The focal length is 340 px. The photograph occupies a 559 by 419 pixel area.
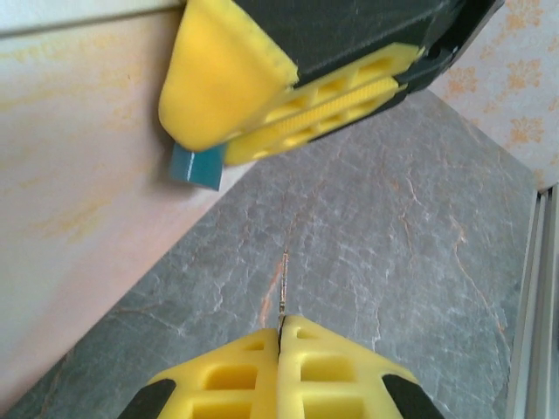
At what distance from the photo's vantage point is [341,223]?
0.30 m

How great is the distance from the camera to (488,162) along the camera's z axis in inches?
20.64

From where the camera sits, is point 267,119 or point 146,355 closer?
point 267,119

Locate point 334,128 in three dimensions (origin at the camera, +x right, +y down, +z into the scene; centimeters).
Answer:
(2.1, -3.0, 12.4)

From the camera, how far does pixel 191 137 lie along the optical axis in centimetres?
9.0

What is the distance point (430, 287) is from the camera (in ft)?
0.98

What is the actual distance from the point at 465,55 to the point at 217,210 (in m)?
0.58

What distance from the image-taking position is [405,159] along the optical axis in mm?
423

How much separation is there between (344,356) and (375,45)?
66 mm

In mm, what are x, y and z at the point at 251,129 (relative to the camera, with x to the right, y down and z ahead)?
(-7, -23, 96)

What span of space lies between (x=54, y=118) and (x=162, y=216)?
45 millimetres

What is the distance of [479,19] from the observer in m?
0.09

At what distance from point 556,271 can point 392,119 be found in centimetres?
27.1

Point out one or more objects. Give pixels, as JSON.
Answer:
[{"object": "slippery key", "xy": [286, 281]}]

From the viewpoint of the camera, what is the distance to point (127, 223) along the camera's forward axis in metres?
0.10

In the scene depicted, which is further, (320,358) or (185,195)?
(185,195)

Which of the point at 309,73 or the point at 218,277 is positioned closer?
the point at 309,73

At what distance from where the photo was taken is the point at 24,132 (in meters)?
0.07
